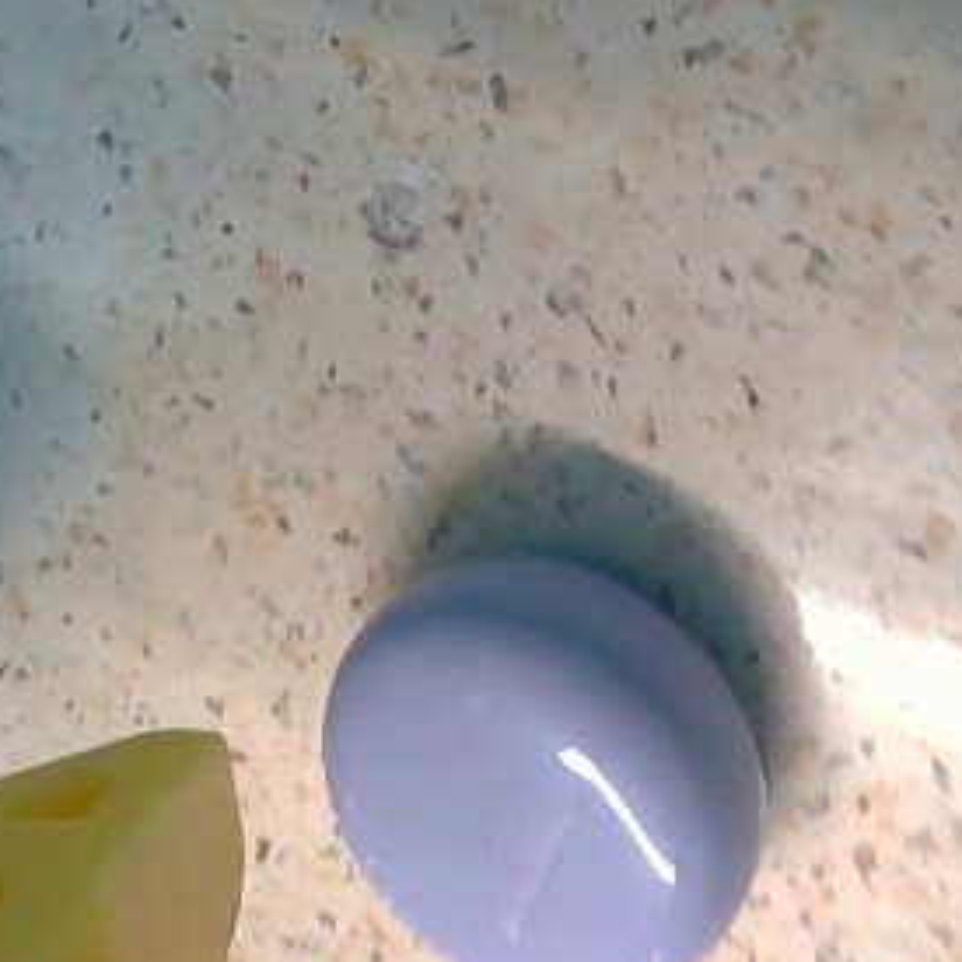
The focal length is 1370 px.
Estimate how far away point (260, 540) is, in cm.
17.0
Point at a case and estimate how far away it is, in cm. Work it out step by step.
Pixel: (547, 774)
Opposite edges: (383, 611), (715, 942)
Span in the image = sqrt((715 - 383)^2 + (942 - 611)^2) = 469 px
Physical span ≈ 4.7 cm
Distance = focal length * physical span / span in the image = 1370 * 4.7 / 469 = 13.7 cm
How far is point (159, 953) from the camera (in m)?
0.079
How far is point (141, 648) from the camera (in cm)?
18.5
